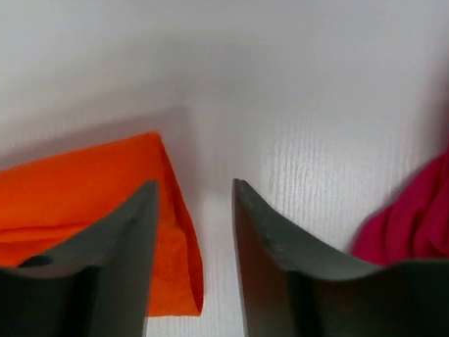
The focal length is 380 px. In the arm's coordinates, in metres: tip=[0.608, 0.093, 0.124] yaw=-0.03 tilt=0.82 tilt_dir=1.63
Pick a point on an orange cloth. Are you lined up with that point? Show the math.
Orange cloth: pixel (10, 215)
Going straight down, the gripper lands at: (210, 161)
Gap right in the image ≈ -0.123 m
Gap up in the image ≈ -0.033 m
Image right, in the arm's axes = (cos(yaw), sin(yaw)) = (cos(-0.03), sin(-0.03)) = (1.000, -0.030)
Image up, in the arm's axes = (-sin(yaw), cos(yaw)) = (0.030, 1.000)
Move = gap right × image right + gap up × image up = -0.123 × (1.000, -0.030) + (-0.033) × (0.030, 1.000) = (-0.124, -0.029) m
Goal = tip + move = (0.608, 0.093) + (-0.124, -0.029) = (0.484, 0.064) m
Length of the move = √((-0.124)² + (-0.029)²) = 0.127 m
Lined up (within 0.02 m)? 0.127 ≥ 0.02, so no
